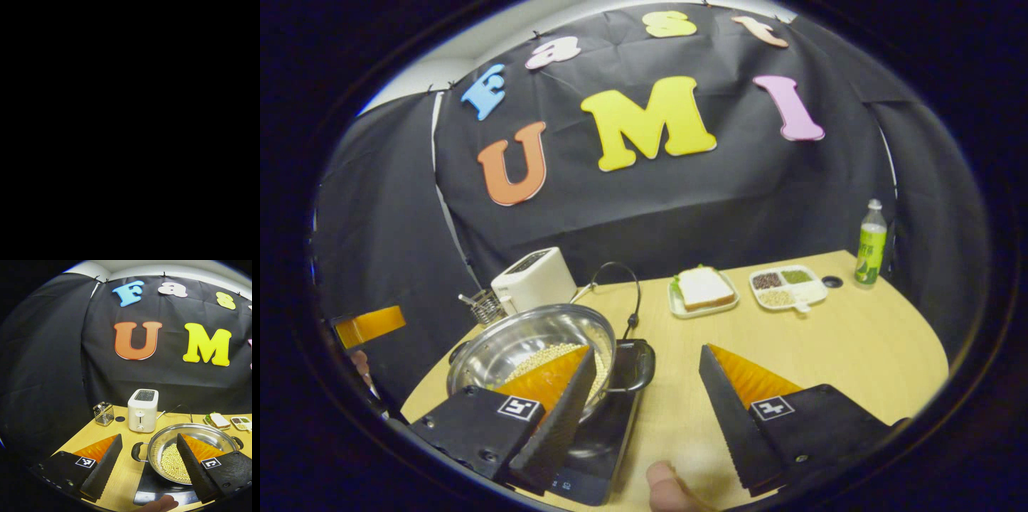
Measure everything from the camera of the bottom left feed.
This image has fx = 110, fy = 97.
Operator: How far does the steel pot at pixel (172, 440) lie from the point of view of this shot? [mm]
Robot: 293
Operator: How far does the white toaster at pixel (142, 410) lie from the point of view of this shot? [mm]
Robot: 406
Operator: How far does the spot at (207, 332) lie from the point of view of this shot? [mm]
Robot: 484
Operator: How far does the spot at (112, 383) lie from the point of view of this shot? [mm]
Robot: 744
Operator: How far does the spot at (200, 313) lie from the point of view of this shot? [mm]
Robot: 455
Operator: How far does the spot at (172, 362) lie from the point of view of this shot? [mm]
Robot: 608
